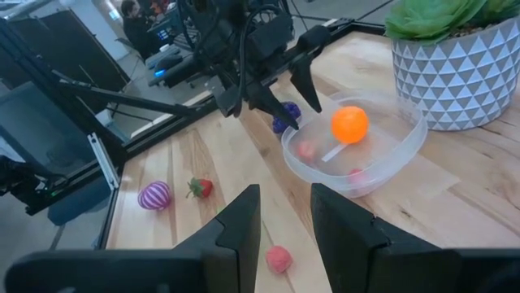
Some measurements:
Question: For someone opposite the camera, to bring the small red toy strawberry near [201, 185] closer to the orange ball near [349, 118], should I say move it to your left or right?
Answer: Left.

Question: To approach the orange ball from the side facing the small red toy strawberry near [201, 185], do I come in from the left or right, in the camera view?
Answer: Left.

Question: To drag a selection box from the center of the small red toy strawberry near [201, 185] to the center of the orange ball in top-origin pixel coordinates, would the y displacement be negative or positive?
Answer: Negative.

